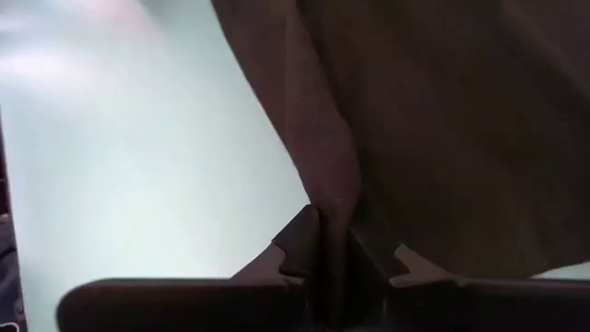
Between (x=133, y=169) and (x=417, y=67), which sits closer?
(x=417, y=67)

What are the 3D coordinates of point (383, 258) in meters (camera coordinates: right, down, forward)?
(0.019, 0.021, 0.067)

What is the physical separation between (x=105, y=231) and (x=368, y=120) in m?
0.240

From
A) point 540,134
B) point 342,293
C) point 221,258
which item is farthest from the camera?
point 221,258

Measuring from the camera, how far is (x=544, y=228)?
130 millimetres

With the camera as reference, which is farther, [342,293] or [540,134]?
[540,134]

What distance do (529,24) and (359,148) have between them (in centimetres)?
9.5

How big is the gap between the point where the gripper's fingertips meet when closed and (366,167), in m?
0.053

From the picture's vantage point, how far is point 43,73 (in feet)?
1.034

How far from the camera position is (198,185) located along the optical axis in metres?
0.218

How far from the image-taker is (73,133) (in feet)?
0.949

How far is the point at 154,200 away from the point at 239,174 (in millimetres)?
84

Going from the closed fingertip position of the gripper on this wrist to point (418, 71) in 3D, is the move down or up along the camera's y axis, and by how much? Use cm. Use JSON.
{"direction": "up", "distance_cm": 6.8}

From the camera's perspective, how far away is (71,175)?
11.20 inches

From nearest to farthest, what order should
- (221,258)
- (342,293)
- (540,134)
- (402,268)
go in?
(402,268), (342,293), (540,134), (221,258)

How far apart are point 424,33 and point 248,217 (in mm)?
148

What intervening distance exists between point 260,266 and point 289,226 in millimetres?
24

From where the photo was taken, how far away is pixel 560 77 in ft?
0.431

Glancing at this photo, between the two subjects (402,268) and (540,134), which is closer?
(402,268)

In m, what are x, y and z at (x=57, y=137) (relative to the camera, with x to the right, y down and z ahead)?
(-0.241, -0.029, 0.298)

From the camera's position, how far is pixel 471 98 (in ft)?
0.475

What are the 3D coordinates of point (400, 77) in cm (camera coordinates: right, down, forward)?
(5.4, -4.7, 15.7)

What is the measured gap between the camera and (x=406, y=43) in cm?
15.9

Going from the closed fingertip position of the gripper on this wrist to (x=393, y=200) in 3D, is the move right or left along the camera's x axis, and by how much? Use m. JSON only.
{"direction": "right", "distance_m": 0.036}

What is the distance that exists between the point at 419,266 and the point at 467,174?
0.316ft

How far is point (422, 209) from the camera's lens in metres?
0.143

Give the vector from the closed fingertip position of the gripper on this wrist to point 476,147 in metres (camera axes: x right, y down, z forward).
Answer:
(0.075, -0.028, 0.033)
